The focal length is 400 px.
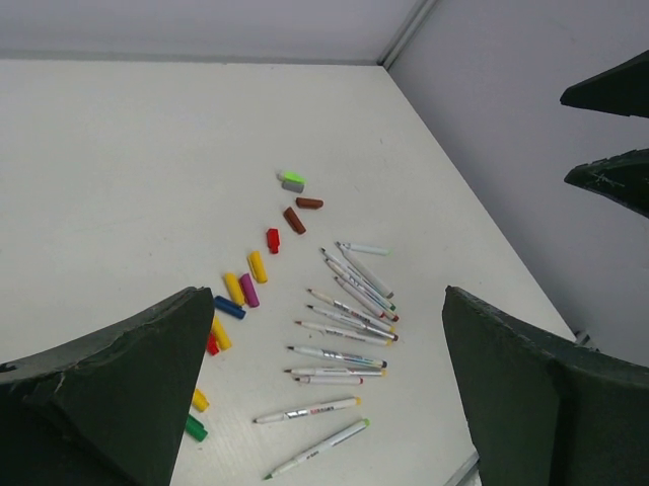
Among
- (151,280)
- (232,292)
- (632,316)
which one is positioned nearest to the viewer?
(151,280)

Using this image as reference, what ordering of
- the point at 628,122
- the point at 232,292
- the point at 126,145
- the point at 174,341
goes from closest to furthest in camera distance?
the point at 174,341
the point at 232,292
the point at 126,145
the point at 628,122

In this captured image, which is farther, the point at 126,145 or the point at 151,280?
the point at 126,145

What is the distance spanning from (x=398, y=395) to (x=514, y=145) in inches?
21.49

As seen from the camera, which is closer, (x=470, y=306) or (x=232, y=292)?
(x=470, y=306)

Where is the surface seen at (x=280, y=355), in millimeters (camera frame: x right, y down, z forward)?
(-52, 126, 461)

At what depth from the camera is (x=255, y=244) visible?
0.518 meters

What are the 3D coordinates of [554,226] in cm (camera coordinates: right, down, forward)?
(43.9, -4.0, 75.6)

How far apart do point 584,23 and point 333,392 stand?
695 mm

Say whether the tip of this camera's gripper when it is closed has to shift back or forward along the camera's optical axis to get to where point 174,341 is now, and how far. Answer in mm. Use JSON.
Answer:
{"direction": "back", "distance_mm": 34}

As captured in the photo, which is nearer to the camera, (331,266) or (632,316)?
(331,266)

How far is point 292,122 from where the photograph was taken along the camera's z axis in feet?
2.188

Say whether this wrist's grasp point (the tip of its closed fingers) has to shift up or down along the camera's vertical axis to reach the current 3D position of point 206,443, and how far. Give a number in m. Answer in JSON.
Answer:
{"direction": "down", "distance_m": 0.174}

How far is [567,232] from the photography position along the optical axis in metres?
0.742

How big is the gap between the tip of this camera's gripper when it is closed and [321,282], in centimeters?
38.8

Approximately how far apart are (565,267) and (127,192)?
765 millimetres

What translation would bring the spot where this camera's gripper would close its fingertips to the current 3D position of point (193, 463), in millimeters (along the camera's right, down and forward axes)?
(-124, 186, 221)

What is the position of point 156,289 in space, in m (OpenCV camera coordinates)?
(-0.184, 0.046, 0.432)

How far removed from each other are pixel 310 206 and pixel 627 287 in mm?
580

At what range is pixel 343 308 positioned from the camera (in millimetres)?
524

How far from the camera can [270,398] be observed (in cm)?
43.2

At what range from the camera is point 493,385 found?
4.01 inches

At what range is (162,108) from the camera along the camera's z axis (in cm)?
55.5

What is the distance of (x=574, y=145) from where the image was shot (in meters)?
0.694

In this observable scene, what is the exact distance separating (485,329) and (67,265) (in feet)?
1.400

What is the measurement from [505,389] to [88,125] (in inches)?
21.79

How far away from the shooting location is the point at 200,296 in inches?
5.40
